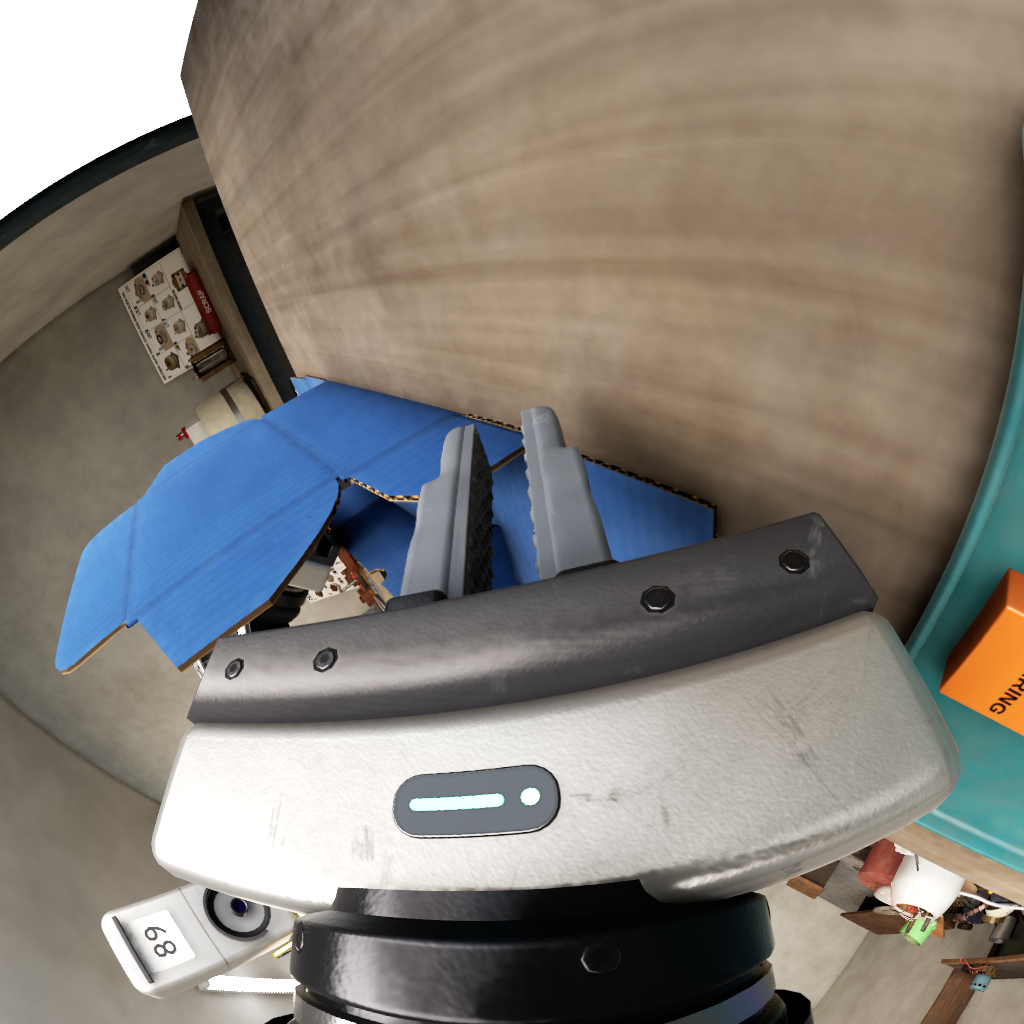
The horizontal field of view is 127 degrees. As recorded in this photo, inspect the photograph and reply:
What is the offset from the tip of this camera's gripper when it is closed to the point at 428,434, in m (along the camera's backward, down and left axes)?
(-0.071, -0.015, 0.039)

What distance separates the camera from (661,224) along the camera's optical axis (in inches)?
3.82

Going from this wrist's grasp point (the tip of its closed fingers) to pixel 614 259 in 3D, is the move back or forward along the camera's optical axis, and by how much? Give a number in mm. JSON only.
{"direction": "back", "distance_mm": 36}

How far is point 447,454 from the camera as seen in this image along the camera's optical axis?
0.437 feet

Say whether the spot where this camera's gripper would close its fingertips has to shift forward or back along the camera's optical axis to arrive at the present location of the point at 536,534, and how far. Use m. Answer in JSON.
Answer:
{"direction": "back", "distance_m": 0.055}

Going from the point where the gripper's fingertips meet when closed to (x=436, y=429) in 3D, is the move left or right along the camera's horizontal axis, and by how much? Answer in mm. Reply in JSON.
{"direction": "left", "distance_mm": 35}

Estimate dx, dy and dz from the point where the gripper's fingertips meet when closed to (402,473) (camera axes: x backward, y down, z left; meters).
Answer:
(-0.045, 0.006, 0.045)

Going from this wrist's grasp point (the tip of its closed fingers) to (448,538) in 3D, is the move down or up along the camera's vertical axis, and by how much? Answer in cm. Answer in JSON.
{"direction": "down", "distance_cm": 2.9}

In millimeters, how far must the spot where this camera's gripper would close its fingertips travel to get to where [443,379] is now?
96

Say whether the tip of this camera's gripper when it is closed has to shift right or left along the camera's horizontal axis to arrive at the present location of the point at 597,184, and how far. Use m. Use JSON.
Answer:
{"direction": "right", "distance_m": 0.025}

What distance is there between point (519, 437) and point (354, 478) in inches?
3.07

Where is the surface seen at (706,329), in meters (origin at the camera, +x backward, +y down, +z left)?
(-0.108, -0.048, -0.051)

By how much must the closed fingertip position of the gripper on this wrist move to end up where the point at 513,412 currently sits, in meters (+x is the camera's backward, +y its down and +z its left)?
(-0.050, -0.021, -0.003)

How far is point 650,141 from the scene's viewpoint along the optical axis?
8.2cm

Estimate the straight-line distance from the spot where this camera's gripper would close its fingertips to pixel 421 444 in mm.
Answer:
76

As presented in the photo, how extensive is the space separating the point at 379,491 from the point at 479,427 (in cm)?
5.6

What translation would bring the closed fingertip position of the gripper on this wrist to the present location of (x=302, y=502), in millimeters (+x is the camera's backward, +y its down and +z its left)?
(-48, 18, 95)

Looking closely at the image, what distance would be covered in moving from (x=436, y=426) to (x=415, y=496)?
62 millimetres

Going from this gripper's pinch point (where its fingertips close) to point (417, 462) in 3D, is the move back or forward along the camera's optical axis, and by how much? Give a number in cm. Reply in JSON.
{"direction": "forward", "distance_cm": 5.0}

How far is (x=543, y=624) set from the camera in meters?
0.061
